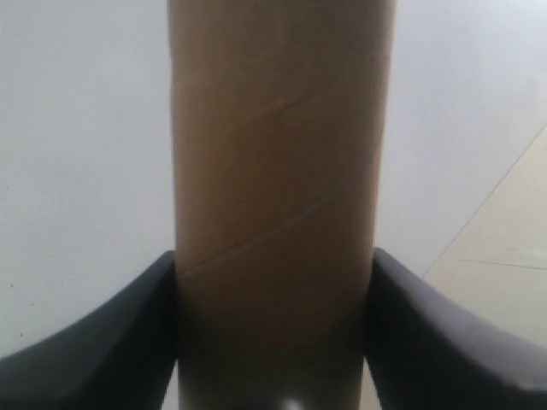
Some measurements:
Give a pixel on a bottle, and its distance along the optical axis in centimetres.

Bottle not visible

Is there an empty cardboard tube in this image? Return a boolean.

True

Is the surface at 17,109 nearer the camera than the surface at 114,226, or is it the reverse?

The surface at 17,109

